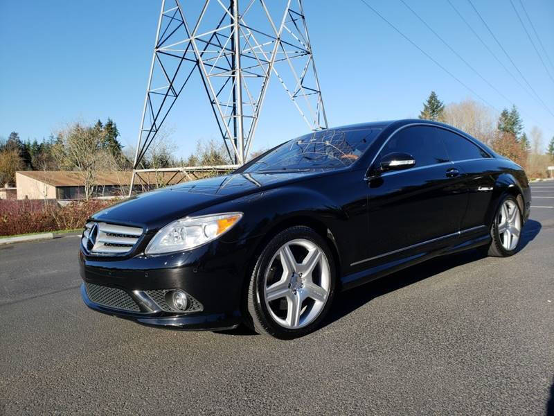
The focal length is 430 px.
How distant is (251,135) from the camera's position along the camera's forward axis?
12.8 metres

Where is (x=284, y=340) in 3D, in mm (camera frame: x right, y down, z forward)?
(51, 846, 2770)

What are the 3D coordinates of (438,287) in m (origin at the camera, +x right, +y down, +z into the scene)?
(1.44, 0.71, 3.85)

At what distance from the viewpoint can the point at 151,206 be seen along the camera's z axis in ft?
9.41

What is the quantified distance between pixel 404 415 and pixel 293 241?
1236 mm

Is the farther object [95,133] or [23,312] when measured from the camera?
[95,133]

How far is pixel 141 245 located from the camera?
8.40 ft

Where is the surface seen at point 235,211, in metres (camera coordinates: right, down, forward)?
(-0.25, 0.02, 2.62)

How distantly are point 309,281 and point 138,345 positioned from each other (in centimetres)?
119

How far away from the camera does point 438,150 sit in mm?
4219

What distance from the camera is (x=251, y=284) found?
2.60m

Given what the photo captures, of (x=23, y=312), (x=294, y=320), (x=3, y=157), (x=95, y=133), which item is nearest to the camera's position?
(x=294, y=320)

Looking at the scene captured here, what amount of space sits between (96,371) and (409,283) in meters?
2.76

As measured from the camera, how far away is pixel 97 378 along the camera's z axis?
2.37 metres

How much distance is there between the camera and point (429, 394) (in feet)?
6.81

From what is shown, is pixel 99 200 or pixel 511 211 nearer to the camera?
pixel 511 211

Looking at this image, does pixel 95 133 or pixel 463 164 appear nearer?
pixel 463 164

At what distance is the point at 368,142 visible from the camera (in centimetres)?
366

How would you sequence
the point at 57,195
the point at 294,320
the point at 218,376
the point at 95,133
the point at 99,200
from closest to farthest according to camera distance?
the point at 218,376 < the point at 294,320 < the point at 99,200 < the point at 95,133 < the point at 57,195

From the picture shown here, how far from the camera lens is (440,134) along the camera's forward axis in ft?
14.3

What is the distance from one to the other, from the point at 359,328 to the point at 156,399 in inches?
55.3

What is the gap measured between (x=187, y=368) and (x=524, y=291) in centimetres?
292

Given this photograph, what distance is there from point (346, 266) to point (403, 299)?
743mm
